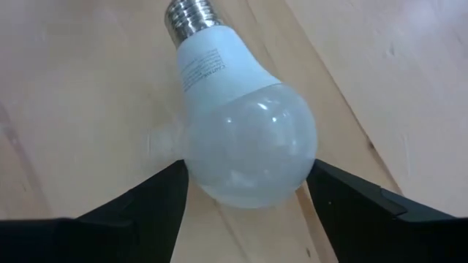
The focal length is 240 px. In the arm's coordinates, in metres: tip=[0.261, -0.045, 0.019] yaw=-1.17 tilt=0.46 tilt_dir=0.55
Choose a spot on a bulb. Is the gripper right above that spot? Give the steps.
Bulb: pixel (245, 142)
Spot straight below the gripper: (256, 172)
Error right in the image ≈ -0.006 m
Error up in the image ≈ 0.012 m
Image right, in the arm's axes = (cos(yaw), sin(yaw)) = (cos(-1.17), sin(-1.17)) = (0.390, -0.921)
Image up, in the arm's axes = (-sin(yaw), cos(yaw)) = (0.921, 0.390)
Move = error right × image right + error up × image up = -0.006 × (0.390, -0.921) + 0.012 × (0.921, 0.390) = (0.009, 0.010) m
Target = tip + move = (0.261, -0.045) + (0.009, 0.010) = (0.270, -0.035) m
Distance to move = √(0.009² + 0.010²) = 0.013 m
Lined up (within 0.02 m)? 0.013 < 0.02, so yes
